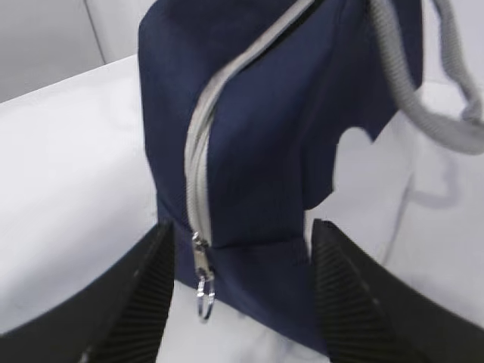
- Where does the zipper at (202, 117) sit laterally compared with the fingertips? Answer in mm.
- 16 mm to the left.
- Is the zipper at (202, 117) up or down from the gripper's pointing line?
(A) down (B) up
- (B) up
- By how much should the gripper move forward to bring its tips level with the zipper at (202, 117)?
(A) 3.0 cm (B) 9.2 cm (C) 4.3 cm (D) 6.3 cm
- (D) 6.3 cm
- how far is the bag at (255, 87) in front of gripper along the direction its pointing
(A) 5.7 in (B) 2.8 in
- (B) 2.8 in
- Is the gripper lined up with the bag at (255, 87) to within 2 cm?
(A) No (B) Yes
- (A) No
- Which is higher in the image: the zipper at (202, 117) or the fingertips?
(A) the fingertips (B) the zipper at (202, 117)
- (B) the zipper at (202, 117)
